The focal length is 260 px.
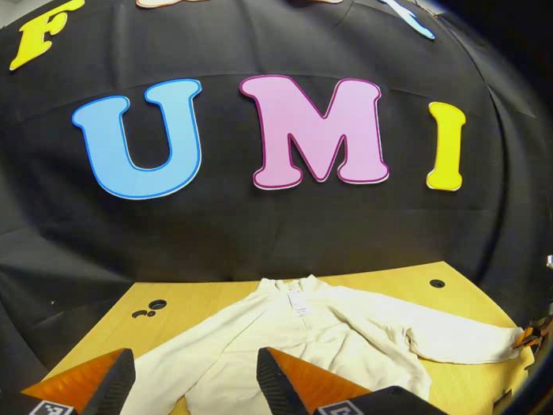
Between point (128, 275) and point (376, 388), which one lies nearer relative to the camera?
point (376, 388)

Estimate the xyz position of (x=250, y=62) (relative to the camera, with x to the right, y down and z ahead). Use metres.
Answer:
(-0.028, -0.373, 0.489)

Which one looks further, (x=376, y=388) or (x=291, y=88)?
(x=291, y=88)

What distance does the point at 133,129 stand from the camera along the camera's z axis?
0.51 metres

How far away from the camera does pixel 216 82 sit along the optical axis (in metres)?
0.50

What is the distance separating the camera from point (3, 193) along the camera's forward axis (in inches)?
16.70

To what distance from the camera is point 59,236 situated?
1.799 feet

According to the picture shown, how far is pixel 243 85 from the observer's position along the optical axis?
0.50 meters

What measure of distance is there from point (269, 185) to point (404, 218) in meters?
0.38

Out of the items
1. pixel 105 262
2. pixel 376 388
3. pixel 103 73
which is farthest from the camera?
pixel 105 262

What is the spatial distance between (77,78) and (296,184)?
2.109ft

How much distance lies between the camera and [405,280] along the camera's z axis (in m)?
0.70

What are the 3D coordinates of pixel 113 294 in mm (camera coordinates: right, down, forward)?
(-526, 322, 657)

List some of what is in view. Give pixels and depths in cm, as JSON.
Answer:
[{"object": "cream garment", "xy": [308, 338], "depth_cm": 45.3}]

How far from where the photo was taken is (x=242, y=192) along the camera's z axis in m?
0.60

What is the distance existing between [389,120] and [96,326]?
3.068ft

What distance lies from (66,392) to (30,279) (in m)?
0.78

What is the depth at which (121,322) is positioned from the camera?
48.0 cm
